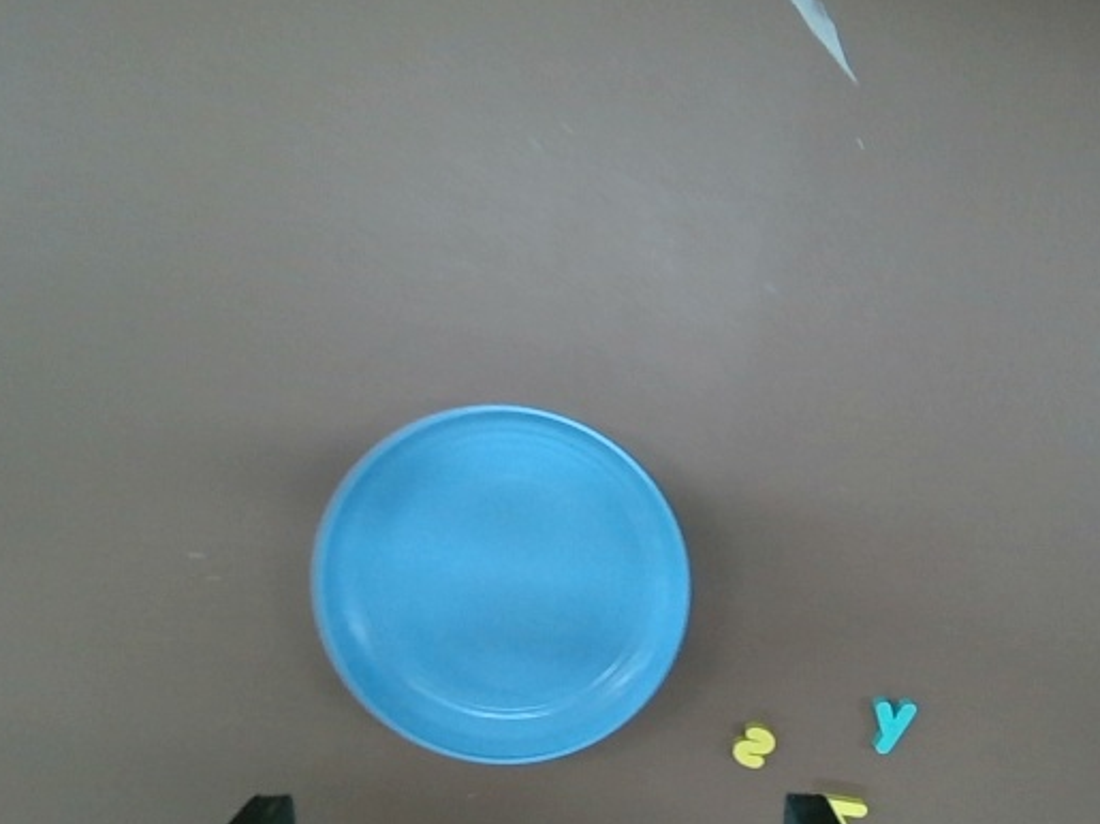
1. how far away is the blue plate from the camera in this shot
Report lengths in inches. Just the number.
17.9
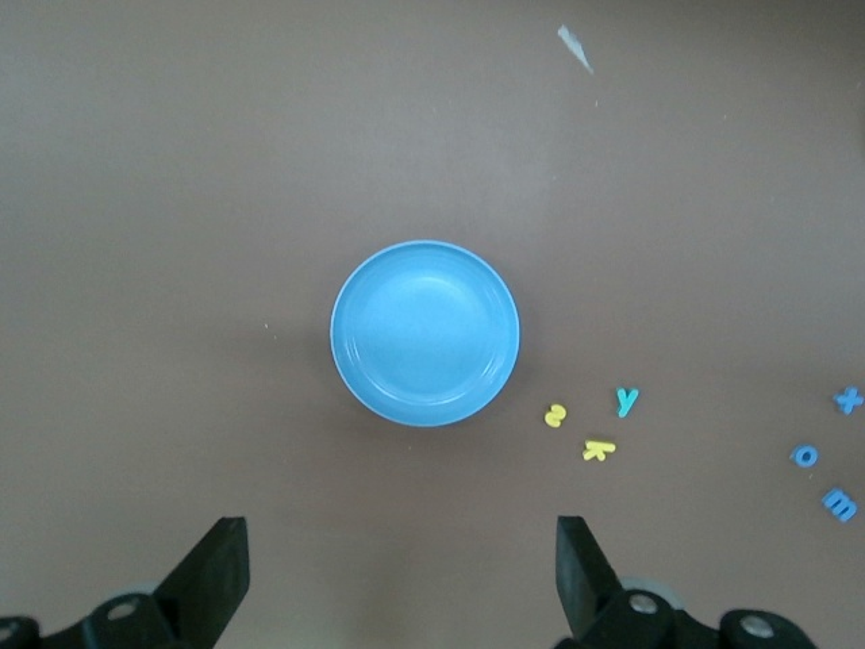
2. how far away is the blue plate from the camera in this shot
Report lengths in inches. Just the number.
22.3
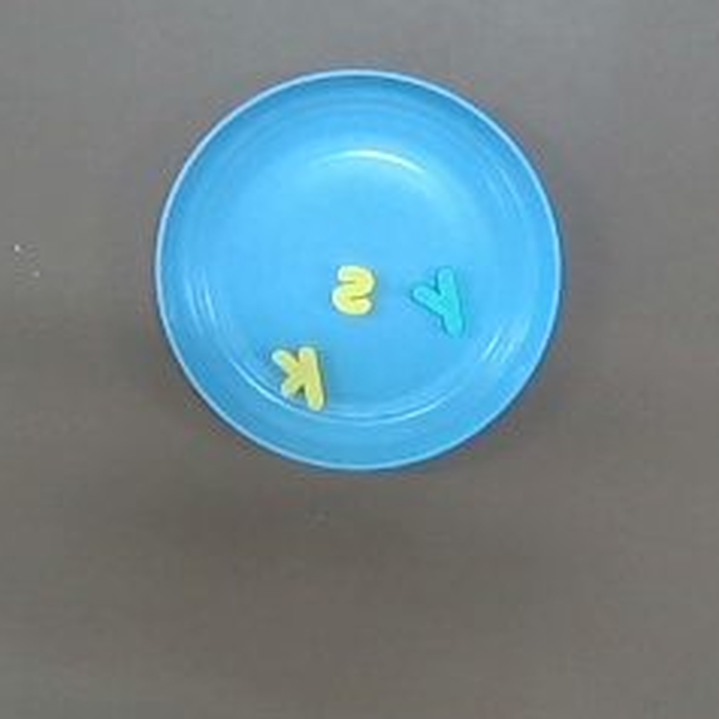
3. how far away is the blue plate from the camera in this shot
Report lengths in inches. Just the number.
23.2
